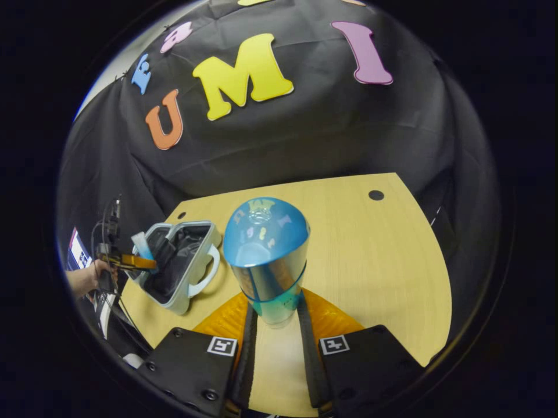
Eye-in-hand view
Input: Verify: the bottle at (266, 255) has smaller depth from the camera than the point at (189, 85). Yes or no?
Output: Yes.
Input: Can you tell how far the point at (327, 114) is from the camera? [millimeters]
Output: About 497mm.
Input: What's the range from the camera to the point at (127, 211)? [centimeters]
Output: About 82.7cm.
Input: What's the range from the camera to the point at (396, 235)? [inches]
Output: About 14.5in.
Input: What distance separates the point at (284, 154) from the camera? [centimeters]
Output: About 63.8cm.
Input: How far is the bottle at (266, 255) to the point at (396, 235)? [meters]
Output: About 0.413m.
